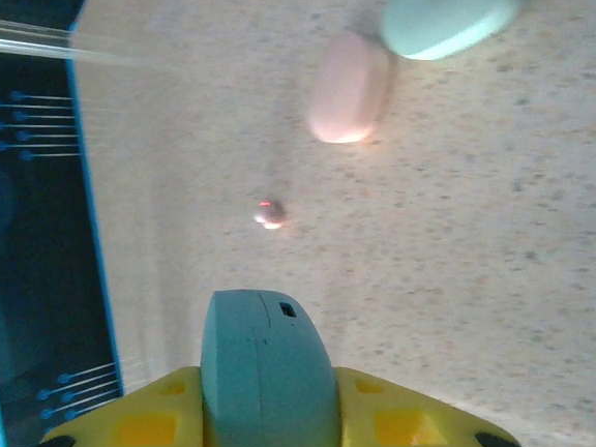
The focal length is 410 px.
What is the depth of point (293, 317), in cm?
9.2
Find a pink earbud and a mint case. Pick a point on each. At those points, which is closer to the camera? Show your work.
Pink earbud: at (348, 90), depth ≈ 21.6 cm
Mint case: at (446, 20), depth ≈ 16.9 cm
Compare the depths: 16.9 < 21.6
Closer to the camera: mint case
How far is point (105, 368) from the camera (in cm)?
82.0
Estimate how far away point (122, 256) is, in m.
0.66
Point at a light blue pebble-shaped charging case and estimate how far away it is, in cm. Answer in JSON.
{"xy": [266, 381], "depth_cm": 7.6}
